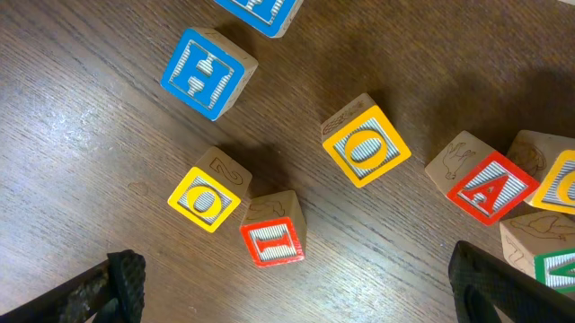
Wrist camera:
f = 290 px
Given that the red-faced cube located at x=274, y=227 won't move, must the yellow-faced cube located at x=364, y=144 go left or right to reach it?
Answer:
Left.
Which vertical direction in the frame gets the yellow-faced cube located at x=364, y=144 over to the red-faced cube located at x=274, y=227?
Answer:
Down.
